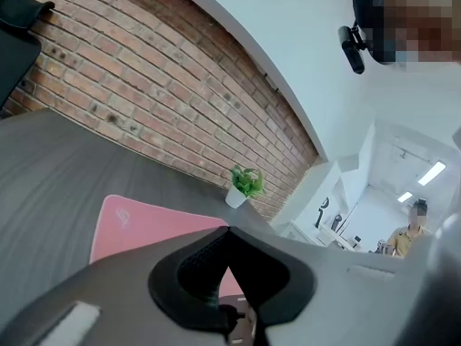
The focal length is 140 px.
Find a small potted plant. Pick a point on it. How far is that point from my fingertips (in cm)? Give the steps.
Where the fingertips would meet: at (235, 224), depth ~ 11.0 cm
Small potted plant: at (247, 182), depth ~ 67.6 cm
Forward = object depth - fingertip depth = 67.6 - 11.0 = 56.6 cm
Right of the fingertips ~ 9.9 cm
Down from the fingertips ~ 5.0 cm
Total distance = sqrt(forward**2 + right**2 + down**2) = sqrt(56.6**2 + 9.9**2 + 5.0**2) = 57.7 cm
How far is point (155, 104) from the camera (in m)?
0.51
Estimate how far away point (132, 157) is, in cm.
48.6
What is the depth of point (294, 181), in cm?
125.0
